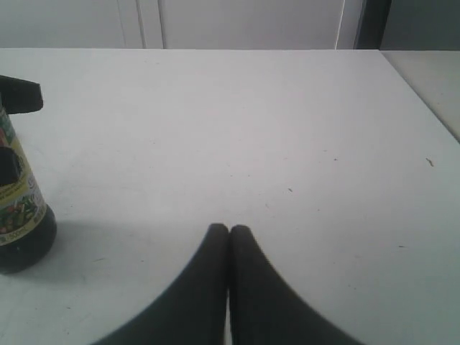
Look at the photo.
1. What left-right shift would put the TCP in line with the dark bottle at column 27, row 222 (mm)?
153 mm to the left
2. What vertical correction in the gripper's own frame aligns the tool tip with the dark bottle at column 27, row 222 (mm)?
72 mm down
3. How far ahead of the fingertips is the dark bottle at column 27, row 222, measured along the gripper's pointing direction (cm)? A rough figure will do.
14 cm
